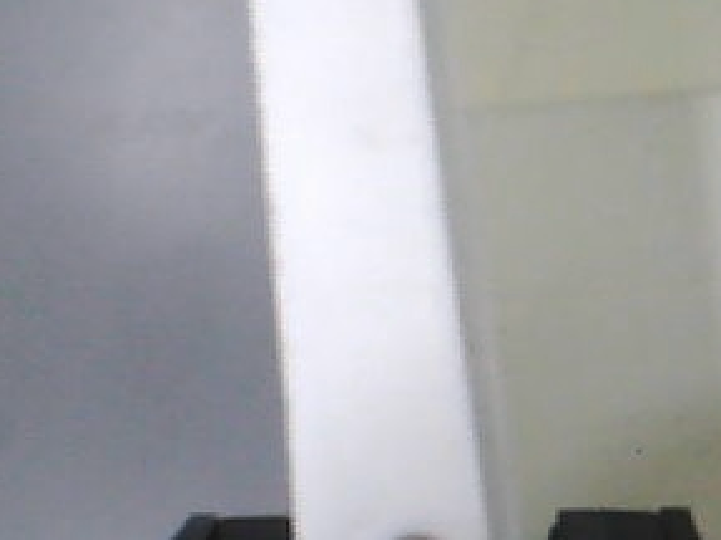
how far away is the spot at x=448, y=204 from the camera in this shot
Maybe 94 mm.

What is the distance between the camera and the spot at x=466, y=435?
Roughly 87 mm from the viewpoint.

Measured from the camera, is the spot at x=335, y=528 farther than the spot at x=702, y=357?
no

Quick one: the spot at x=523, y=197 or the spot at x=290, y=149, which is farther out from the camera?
The spot at x=523, y=197.

